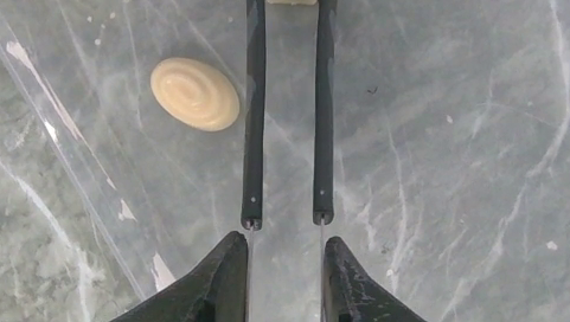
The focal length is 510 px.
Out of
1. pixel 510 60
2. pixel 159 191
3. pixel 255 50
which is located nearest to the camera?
pixel 255 50

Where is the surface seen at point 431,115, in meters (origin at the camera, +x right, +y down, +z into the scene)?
(0.064, -0.020, 0.220)

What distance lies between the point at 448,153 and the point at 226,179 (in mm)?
99

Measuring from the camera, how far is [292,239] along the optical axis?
23.4 cm

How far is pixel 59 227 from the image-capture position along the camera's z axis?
0.24 meters

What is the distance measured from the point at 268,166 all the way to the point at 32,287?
0.13 m

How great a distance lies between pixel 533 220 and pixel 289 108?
0.12 metres

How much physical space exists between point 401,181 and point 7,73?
0.18 metres

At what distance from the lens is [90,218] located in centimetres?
24.0

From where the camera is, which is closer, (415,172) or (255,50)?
(255,50)

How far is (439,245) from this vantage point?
229mm

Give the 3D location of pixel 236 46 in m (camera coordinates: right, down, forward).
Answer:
(-0.020, -0.049, 0.222)

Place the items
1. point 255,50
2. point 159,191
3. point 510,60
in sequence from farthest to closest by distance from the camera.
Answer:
point 159,191 > point 510,60 > point 255,50

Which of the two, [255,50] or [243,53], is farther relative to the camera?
[243,53]

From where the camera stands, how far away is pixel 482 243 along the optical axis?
22.7cm

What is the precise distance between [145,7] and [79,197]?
0.09m

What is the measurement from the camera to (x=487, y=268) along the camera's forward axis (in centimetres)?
22.8

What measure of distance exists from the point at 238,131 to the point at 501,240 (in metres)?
0.13

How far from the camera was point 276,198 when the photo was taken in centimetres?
23.1

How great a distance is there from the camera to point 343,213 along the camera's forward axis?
0.754 feet

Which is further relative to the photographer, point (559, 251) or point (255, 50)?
point (559, 251)

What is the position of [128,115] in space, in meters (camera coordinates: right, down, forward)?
(-0.069, -0.020, 0.230)

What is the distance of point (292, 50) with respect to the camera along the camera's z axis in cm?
22.0
